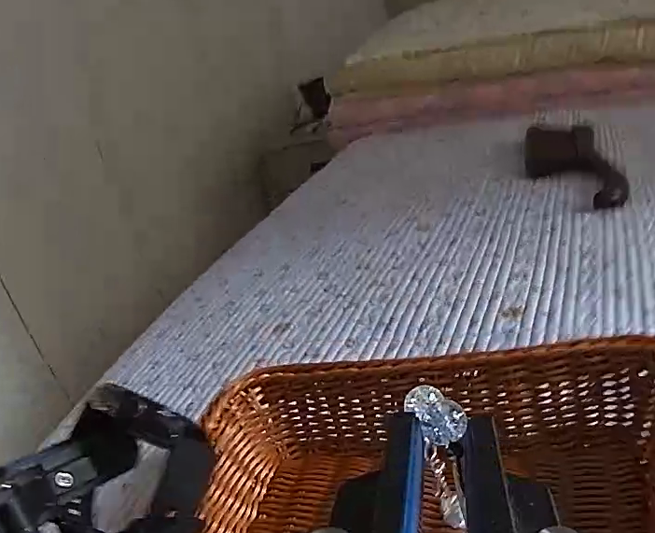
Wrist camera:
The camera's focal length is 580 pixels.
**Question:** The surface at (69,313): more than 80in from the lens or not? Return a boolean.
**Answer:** false

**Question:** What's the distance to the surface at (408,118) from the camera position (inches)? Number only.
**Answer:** 44.7

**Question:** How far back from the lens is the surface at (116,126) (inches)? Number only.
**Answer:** 56.1

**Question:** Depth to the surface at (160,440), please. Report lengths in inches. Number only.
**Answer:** 7.1

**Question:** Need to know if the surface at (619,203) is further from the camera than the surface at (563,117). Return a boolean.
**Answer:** false

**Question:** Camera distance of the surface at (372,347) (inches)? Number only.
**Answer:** 19.0

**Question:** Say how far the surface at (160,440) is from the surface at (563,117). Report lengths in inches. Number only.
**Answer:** 37.4

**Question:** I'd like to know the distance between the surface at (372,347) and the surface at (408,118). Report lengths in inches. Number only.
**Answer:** 29.9

